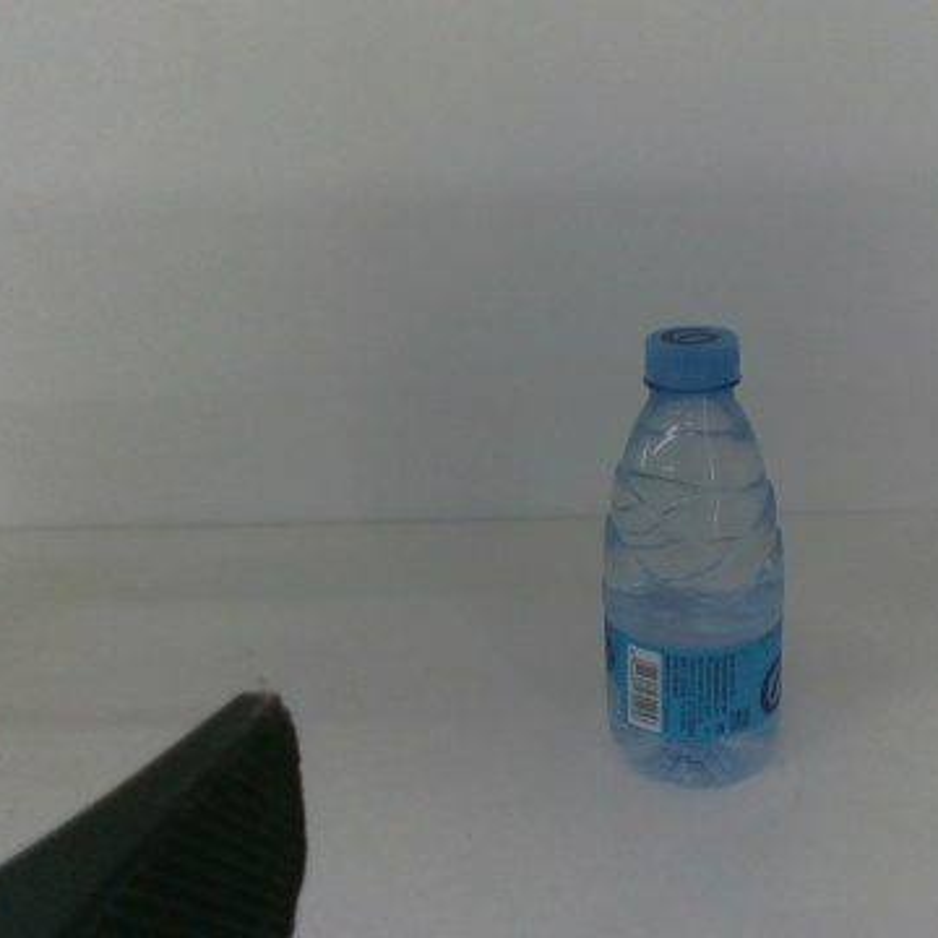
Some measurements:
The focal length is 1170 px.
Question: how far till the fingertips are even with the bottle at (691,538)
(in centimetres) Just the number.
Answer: 26.1

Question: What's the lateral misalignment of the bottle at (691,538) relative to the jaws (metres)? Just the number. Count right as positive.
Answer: 0.025

